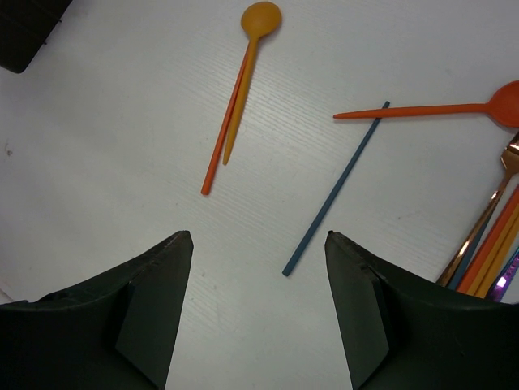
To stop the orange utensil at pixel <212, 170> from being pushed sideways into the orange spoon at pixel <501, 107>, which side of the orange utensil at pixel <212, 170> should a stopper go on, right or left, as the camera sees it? right
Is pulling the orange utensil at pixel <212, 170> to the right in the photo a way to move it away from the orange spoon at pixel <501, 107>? no
